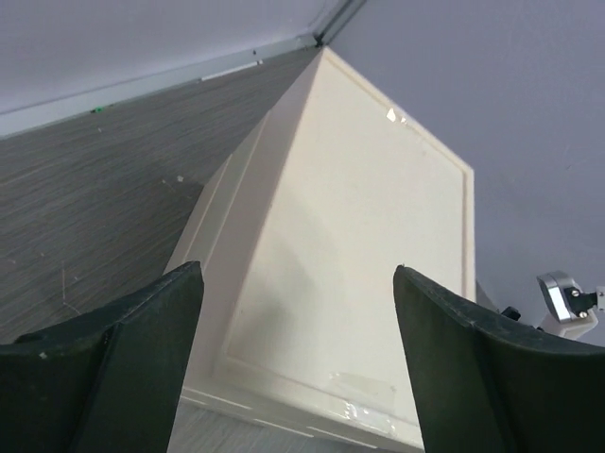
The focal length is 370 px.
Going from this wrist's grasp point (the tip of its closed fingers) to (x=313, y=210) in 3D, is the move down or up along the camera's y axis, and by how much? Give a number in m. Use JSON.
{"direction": "up", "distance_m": 0.027}

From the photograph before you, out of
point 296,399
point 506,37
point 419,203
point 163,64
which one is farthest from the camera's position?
point 506,37

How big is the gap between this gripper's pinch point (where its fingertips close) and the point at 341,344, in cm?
6.0

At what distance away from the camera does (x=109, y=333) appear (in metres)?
0.078

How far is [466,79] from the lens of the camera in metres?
0.608

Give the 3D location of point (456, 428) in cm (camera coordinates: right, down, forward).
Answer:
(3.7, 4.9, 8.9)

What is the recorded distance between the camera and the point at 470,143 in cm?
65.6

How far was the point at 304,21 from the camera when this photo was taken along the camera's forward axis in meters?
0.628

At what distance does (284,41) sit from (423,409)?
636 millimetres

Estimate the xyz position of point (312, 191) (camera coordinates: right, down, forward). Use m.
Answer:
(0.006, -0.021, 0.209)

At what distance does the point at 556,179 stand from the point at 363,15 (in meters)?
0.432

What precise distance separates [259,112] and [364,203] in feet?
1.137

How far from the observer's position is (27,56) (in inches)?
12.51

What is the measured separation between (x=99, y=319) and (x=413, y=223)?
210mm

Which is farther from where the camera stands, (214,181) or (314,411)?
(214,181)

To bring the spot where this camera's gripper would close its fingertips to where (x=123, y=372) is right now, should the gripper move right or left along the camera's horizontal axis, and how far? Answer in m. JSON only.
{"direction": "left", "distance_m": 0.038}

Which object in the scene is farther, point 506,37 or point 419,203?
point 506,37

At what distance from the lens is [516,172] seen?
2.074ft

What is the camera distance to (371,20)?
651 mm

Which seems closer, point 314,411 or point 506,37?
point 314,411

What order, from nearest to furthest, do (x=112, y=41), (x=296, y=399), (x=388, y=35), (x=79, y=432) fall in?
(x=79, y=432)
(x=296, y=399)
(x=112, y=41)
(x=388, y=35)

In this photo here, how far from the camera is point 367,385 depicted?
0.612ft

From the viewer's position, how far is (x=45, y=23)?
0.302 metres

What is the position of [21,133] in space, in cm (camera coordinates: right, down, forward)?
(-26.7, -9.0, 34.8)

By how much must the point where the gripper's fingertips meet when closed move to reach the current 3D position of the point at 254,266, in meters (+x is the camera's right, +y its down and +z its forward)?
(-0.020, 0.001, 0.023)

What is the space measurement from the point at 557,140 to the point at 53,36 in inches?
26.19

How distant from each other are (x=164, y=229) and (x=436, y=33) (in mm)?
529
